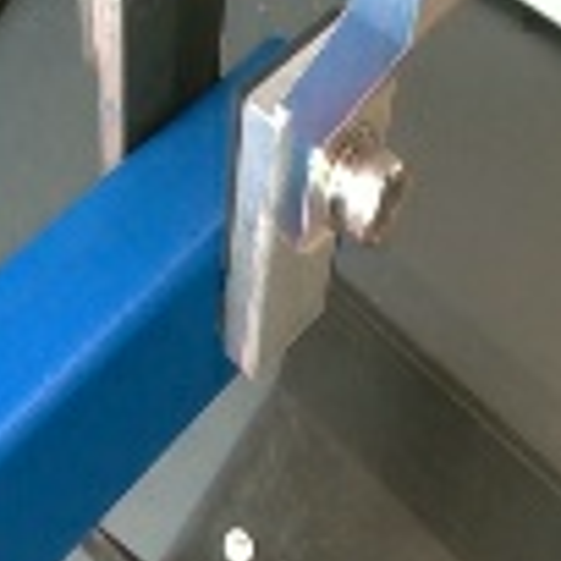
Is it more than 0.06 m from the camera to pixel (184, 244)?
yes
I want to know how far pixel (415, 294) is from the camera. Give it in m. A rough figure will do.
Its depth is about 0.33 m.
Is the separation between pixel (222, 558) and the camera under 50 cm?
yes
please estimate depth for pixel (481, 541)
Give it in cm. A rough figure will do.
The camera is 29 cm from pixel (481, 541).
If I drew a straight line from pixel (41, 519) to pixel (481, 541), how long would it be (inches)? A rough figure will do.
I'd say 7 in.
